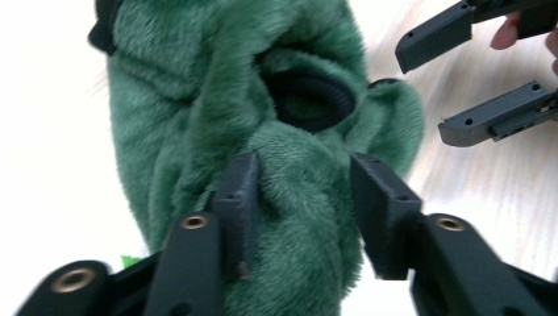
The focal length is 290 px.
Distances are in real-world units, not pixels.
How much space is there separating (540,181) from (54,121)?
0.286 m

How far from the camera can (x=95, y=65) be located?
0.171 metres

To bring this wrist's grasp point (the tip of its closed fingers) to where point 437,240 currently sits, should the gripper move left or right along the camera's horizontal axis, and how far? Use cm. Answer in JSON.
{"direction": "right", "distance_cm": 2.4}

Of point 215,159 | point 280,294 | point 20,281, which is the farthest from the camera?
point 20,281

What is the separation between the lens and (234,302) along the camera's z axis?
0.074 meters

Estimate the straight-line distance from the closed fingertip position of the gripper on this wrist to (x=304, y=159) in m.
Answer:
0.017

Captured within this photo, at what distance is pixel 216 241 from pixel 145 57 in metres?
0.076

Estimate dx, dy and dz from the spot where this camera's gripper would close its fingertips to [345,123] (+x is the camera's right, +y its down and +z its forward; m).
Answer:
(0.026, -0.026, 0.041)

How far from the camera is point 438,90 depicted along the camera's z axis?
200mm

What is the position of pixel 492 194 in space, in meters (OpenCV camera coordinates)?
(0.127, 0.021, 0.168)

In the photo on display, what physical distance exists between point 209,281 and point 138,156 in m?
0.073

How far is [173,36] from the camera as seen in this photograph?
0.370ft

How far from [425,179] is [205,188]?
0.131 metres

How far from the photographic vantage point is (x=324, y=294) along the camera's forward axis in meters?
0.080

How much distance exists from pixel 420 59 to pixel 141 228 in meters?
0.174

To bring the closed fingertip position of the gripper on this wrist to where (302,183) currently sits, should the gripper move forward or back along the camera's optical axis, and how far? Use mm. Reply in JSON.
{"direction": "back", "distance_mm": 19}

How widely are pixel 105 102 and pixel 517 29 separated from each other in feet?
0.823

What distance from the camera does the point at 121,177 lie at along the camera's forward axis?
112 millimetres

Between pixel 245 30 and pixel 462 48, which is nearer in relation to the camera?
pixel 245 30

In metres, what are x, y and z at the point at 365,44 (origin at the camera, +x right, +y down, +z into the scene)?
(0.064, -0.085, 0.211)

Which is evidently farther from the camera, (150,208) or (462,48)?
(462,48)

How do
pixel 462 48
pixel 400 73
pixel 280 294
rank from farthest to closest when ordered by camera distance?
pixel 462 48, pixel 400 73, pixel 280 294

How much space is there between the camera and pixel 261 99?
4.14 inches

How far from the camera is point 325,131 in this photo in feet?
0.454

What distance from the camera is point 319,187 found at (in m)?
0.098

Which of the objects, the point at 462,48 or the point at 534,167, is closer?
the point at 534,167

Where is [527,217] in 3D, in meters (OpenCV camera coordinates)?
(0.143, 0.035, 0.164)
